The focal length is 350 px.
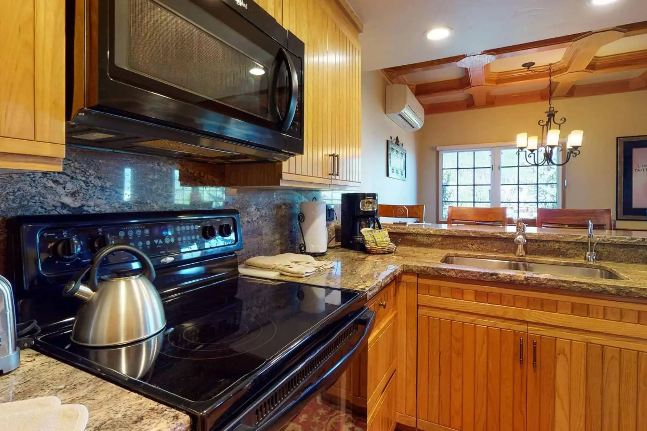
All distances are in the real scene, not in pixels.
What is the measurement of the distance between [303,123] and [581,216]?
2427mm

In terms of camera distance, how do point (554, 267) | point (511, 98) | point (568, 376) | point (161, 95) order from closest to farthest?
point (161, 95)
point (568, 376)
point (554, 267)
point (511, 98)

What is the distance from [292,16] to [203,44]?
64 cm

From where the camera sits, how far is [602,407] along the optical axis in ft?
4.63

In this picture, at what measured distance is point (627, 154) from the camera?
4.57 metres

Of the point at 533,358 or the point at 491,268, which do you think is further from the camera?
the point at 491,268

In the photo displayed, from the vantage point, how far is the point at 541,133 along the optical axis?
5.03 metres

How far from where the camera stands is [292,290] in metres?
1.22

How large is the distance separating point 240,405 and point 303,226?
1.28m

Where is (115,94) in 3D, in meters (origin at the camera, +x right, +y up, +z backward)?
(-0.41, 0.24, -0.65)

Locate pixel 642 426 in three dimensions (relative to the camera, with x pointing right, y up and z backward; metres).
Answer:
(1.16, -0.77, -1.37)

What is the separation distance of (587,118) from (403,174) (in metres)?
2.55

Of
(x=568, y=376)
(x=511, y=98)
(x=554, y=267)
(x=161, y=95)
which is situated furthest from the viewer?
(x=511, y=98)

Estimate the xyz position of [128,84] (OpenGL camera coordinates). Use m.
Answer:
(-0.39, 0.27, -0.68)

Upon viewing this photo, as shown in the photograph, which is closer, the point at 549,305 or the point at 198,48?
the point at 198,48

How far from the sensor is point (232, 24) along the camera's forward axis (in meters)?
0.93

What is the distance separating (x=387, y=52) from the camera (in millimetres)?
2357

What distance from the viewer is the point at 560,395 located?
1.47 meters

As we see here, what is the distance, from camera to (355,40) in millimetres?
1976

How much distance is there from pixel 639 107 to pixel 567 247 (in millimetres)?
4036

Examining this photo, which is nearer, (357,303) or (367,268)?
(357,303)

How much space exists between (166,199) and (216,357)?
0.71 metres

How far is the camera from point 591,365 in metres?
1.42
